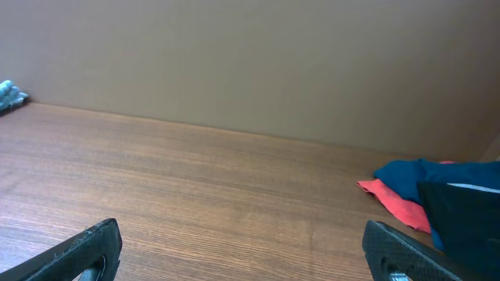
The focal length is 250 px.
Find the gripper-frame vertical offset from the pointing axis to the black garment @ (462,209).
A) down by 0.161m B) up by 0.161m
A
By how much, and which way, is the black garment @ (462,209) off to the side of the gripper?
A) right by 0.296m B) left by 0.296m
A
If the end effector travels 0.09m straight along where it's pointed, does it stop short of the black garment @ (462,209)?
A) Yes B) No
A
